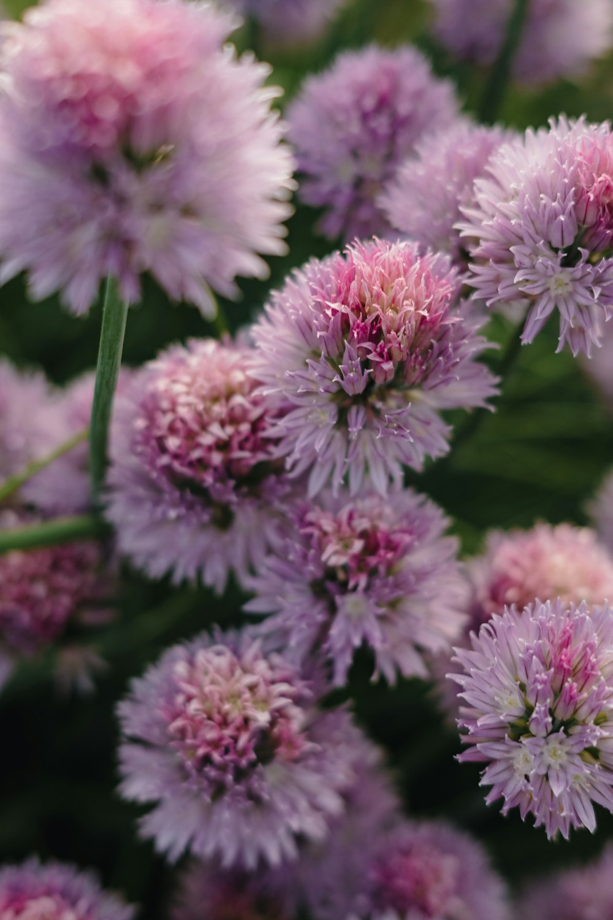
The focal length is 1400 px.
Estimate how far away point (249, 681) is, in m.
0.181
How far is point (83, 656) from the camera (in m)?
0.220
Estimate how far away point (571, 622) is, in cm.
16.9
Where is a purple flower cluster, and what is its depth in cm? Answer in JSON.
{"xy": [368, 364], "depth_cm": 17.2}
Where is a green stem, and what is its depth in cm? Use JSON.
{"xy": [106, 382], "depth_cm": 17.9}
